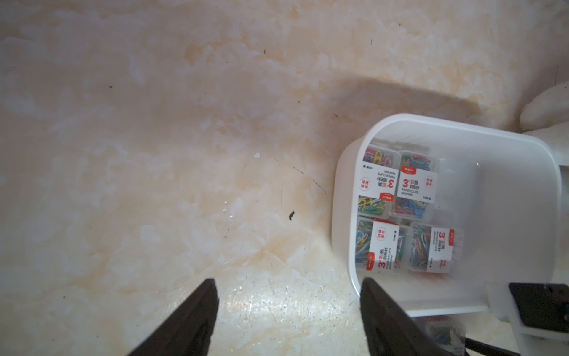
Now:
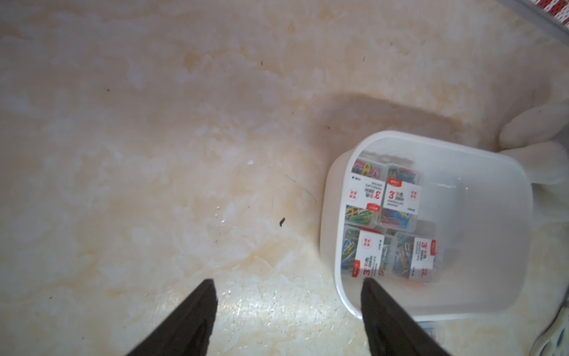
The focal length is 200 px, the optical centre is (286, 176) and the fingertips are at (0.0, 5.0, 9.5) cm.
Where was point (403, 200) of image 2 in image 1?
[418, 188]
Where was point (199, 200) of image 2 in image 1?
[206, 195]
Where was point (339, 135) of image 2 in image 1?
[348, 123]
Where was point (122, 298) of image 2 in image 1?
[134, 296]
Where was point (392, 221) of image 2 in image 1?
[407, 210]
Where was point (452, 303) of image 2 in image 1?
[473, 294]
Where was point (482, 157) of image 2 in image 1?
[504, 138]
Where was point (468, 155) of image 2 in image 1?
[488, 137]
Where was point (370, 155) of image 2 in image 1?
[381, 142]
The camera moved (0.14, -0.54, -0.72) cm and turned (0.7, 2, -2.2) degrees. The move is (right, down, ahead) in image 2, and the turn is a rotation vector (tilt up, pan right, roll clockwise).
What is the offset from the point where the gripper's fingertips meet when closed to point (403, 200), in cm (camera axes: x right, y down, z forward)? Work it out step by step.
Match in image 1: (418, 188)
Lens distortion: small
Without the rotation = (418, 188) rotated by (-0.7, -2, 2.2) degrees = (408, 195)
Shift in x = 408 − 403 = 5 px, too small to triangulate
Estimated depth ≈ 22.8 cm
Right of the camera ≈ 13.3 cm
Down from the camera ≈ 2.5 cm
Offset = (right, down, depth) − fingertips = (13.3, 2.5, 22.8) − (0.0, 5.0, 9.5) = (13.3, -2.5, 13.3) cm
Between the fingers? no
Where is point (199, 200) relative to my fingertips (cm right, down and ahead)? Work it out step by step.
Match in image 1: (206, 195)
Lens distortion: small
Without the rotation = (206, 195) rotated by (-0.7, -2, 2.2) degrees = (197, 194)
Shift in y = 194 − 200 = -6 px, too small to triangulate
Estimated depth ≈ 20.2 cm
Right of the camera ≈ -8.9 cm
Down from the camera ≈ 2.3 cm
Offset = (right, down, depth) − fingertips = (-8.9, 2.3, 20.2) − (0.0, 5.0, 9.5) = (-8.9, -2.7, 10.7) cm
Between the fingers? no
